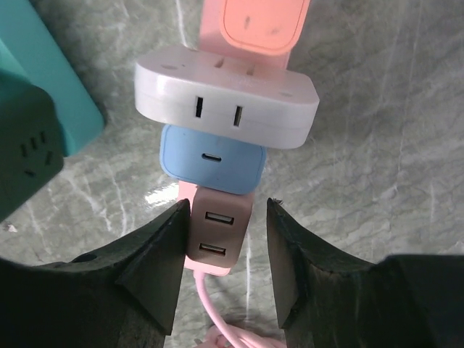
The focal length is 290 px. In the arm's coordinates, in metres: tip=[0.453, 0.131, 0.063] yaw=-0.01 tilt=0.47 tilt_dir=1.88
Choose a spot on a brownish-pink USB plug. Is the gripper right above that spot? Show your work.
Brownish-pink USB plug: at (217, 231)
Spot straight below the gripper: (227, 207)
Offset right in the picture ≈ 0.000 m
Offset up in the picture ≈ 0.001 m
Picture right, in the arm's axes = (cos(yaw), sin(yaw)) = (cos(-0.01), sin(-0.01)) = (1.000, -0.010)
Picture up, in the arm's axes = (-sin(yaw), cos(yaw)) = (0.010, 1.000)
Move = offset right * picture right + offset up * picture up = 0.000 * (1.000, -0.010) + 0.001 * (0.010, 1.000) = (0.000, 0.001) m
Goal = tip + move = (0.453, 0.131) + (0.000, 0.001) = (0.453, 0.132) m
Distance to move = sqrt(0.000^2 + 0.001^2) = 0.001 m
Lined up (within 0.02 m)? 0.001 < 0.02, so yes
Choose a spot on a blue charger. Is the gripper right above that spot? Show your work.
Blue charger: at (212, 159)
Spot straight below the gripper: (227, 207)
Offset right in the picture ≈ -0.002 m
Offset up in the picture ≈ 0.035 m
Picture right, in the arm's axes = (cos(yaw), sin(yaw)) = (cos(-0.01), sin(-0.01)) = (1.000, -0.010)
Picture up, in the arm's axes = (-sin(yaw), cos(yaw)) = (0.010, 1.000)
Move = offset right * picture right + offset up * picture up = -0.002 * (1.000, -0.010) + 0.035 * (0.010, 1.000) = (-0.002, 0.035) m
Goal = tip + move = (0.453, 0.131) + (-0.002, 0.035) = (0.451, 0.166) m
Distance to move = sqrt((-0.002)^2 + 0.035^2) = 0.035 m
Lined up (within 0.02 m)? 0.035 >= 0.02, so no
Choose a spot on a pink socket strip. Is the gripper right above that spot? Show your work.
Pink socket strip: at (210, 35)
Spot straight below the gripper: (227, 207)
Offset right in the picture ≈ -0.011 m
Offset up in the picture ≈ 0.082 m
Picture right, in the arm's axes = (cos(yaw), sin(yaw)) = (cos(-0.01), sin(-0.01)) = (1.000, -0.010)
Picture up, in the arm's axes = (-sin(yaw), cos(yaw)) = (0.010, 1.000)
Move = offset right * picture right + offset up * picture up = -0.011 * (1.000, -0.010) + 0.082 * (0.010, 1.000) = (-0.010, 0.082) m
Goal = tip + move = (0.453, 0.131) + (-0.010, 0.082) = (0.443, 0.213) m
Distance to move = sqrt((-0.010)^2 + 0.082^2) = 0.083 m
Lined up (within 0.02 m)? 0.083 >= 0.02, so no
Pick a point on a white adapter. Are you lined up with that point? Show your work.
White adapter: at (224, 98)
Spot straight below the gripper: (227, 207)
Offset right in the picture ≈ 0.006 m
Offset up in the picture ≈ 0.062 m
Picture right, in the arm's axes = (cos(yaw), sin(yaw)) = (cos(-0.01), sin(-0.01)) = (1.000, -0.010)
Picture up, in the arm's axes = (-sin(yaw), cos(yaw)) = (0.010, 1.000)
Move = offset right * picture right + offset up * picture up = 0.006 * (1.000, -0.010) + 0.062 * (0.010, 1.000) = (0.007, 0.062) m
Goal = tip + move = (0.453, 0.131) + (0.007, 0.062) = (0.460, 0.193) m
Distance to move = sqrt(0.007^2 + 0.062^2) = 0.062 m
Lined up (within 0.02 m)? 0.062 >= 0.02, so no
